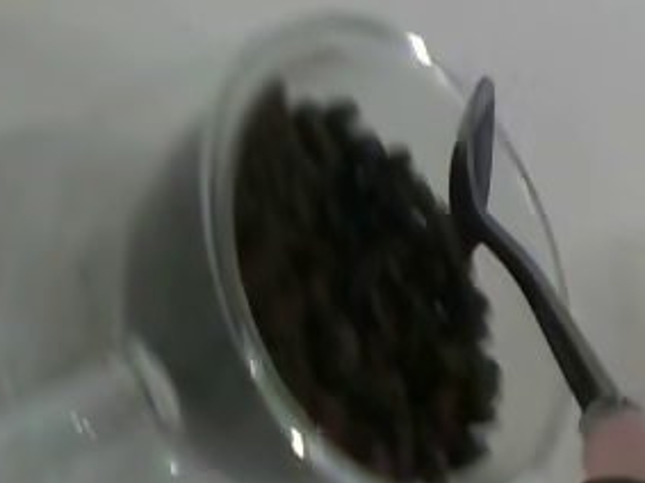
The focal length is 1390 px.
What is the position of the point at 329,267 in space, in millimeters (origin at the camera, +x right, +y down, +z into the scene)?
(1, 5, 240)

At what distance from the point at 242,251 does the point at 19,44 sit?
100 mm

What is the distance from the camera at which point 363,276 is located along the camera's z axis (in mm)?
246

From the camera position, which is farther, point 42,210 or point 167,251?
point 42,210

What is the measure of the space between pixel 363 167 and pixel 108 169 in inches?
2.90

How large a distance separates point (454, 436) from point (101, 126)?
0.11 m

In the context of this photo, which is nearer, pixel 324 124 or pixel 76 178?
pixel 324 124

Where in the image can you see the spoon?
(513,254)

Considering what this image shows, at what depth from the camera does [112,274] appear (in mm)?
297

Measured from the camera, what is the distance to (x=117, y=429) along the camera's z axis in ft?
0.93

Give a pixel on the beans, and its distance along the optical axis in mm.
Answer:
(365, 285), 246 mm

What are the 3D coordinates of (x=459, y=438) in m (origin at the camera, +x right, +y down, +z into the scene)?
(0.024, 0.035, 0.251)

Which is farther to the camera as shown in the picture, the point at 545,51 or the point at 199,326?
the point at 545,51

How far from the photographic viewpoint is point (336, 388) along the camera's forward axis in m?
0.23

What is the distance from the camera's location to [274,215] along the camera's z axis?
9.23 inches

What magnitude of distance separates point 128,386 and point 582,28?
0.24m

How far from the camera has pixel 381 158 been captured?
262mm

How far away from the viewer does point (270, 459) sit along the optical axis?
0.767ft

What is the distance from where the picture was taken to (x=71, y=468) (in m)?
0.28
